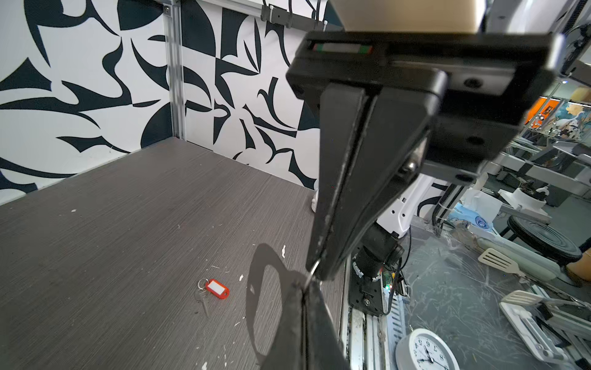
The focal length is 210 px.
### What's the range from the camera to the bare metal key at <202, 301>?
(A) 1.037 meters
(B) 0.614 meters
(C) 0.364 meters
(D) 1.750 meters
(C) 0.364 meters

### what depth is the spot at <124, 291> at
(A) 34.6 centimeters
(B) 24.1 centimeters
(A) 34.6 centimeters

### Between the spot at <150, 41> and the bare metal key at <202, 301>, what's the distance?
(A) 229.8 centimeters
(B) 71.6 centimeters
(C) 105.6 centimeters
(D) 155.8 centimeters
(B) 71.6 centimeters

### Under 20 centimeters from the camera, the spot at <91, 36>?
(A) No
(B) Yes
(A) No

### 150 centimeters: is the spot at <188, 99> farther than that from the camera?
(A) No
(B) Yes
(A) No

